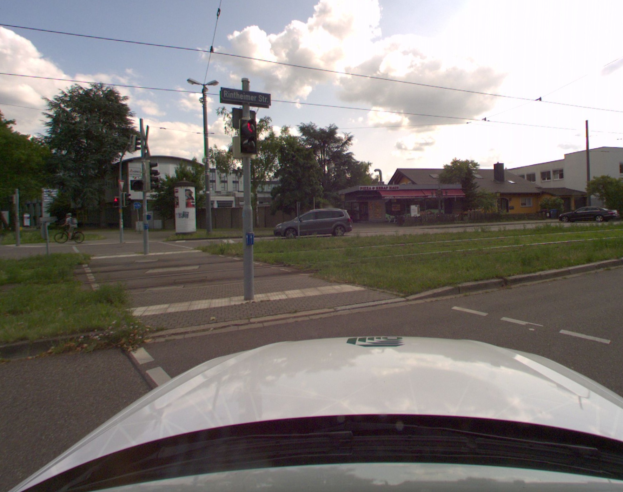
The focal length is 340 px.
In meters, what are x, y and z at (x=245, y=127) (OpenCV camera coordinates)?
(-0.99, -1.82, 5.37)

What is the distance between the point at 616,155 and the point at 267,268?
53.9m

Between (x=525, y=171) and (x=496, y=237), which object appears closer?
(x=496, y=237)

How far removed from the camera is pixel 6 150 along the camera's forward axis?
37969 millimetres

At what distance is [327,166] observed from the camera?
212 ft

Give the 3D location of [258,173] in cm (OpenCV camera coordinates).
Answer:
(-466, -673, 3248)

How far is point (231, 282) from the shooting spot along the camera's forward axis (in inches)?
305

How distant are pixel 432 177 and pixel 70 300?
144 feet

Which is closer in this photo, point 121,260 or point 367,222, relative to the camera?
point 121,260

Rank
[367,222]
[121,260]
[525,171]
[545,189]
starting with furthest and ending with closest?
[525,171], [545,189], [367,222], [121,260]

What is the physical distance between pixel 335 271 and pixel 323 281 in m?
0.63

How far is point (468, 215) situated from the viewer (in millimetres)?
33882

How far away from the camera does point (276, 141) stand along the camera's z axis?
107ft

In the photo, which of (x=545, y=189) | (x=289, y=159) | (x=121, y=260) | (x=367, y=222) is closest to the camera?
(x=121, y=260)

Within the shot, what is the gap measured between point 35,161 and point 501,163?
5412 cm

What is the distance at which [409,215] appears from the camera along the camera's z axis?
30899mm

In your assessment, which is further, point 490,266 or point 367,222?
point 367,222

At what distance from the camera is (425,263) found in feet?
27.0

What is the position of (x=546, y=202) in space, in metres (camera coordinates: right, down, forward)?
(27.25, -4.72, 35.15)

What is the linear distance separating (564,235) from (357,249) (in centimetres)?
994

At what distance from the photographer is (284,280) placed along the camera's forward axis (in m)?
7.61

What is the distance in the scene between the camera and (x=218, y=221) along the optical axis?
40.4m

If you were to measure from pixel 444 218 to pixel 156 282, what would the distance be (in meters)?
28.3
